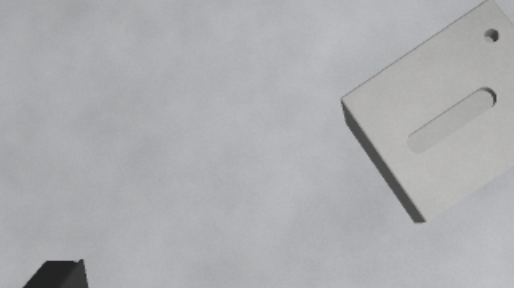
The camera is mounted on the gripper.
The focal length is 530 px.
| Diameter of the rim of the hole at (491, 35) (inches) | 0.2 |
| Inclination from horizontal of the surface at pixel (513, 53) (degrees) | 0 |
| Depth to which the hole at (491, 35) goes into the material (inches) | 0.3 |
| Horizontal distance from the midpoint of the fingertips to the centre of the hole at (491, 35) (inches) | 3.7 |
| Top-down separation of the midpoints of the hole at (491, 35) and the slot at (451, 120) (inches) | 1.2 |
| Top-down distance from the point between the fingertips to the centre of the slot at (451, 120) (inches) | 2.5 |
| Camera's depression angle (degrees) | 75 |
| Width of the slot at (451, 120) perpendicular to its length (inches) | 0.3 |
